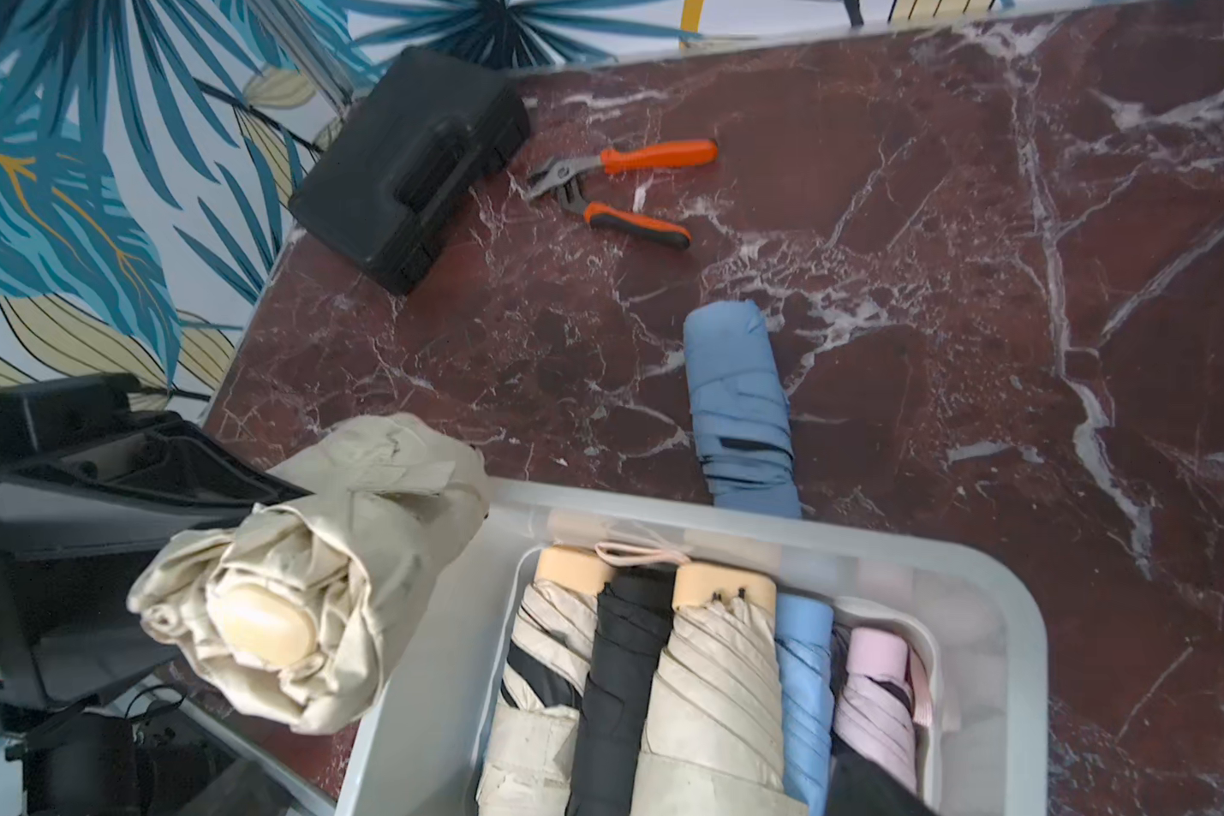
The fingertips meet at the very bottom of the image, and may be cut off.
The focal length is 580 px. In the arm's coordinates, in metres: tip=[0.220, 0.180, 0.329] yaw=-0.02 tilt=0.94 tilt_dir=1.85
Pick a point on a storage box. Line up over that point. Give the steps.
Storage box: at (1006, 628)
Where the gripper would land: (715, 756)
Gap right in the picture ≈ 0.116 m
Gap up in the picture ≈ 0.043 m
Picture right, in the arm's axes = (cos(yaw), sin(yaw)) = (cos(-0.02), sin(-0.02)) = (1.000, -0.020)
Picture up, in the arm's axes = (-sin(yaw), cos(yaw)) = (0.020, 1.000)
Move = gap right × picture right + gap up × picture up = 0.116 × (1.000, -0.020) + 0.043 × (0.020, 1.000) = (0.117, 0.041) m
Goal = tip + move = (0.220, 0.180) + (0.117, 0.041) = (0.337, 0.221) m
Distance to move = √(0.117² + 0.041²) = 0.124 m
Lined up to begin with (within 0.02 m)? 0.124 ≥ 0.02, so no
